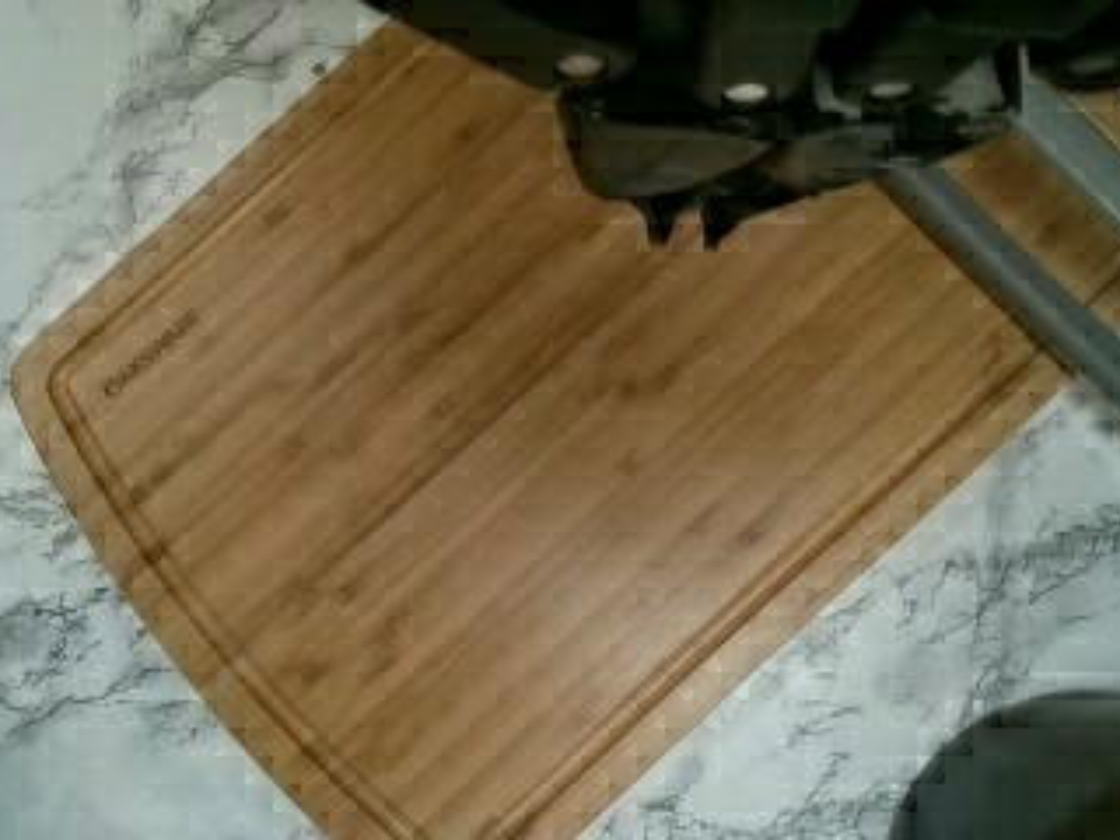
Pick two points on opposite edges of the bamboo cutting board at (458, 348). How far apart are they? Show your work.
Actual size ≈ 28.8 cm
Edge pixels: (265, 138), (751, 667)
Apparent size = √((751 - 265)² + (667 - 138)²) = 718 px
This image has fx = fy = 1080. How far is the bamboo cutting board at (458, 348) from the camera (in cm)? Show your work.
Depth = focal length × actual size / apparent size = 1080 × 28.8 / 718 = 43.3 cm
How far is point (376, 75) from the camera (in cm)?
45.2
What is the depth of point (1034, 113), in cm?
36.1
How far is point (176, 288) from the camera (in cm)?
44.8
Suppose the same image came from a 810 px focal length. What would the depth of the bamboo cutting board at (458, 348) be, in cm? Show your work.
Depth = focal length × actual size / apparent size = 810 × 28.8 / 718 = 32.5 cm
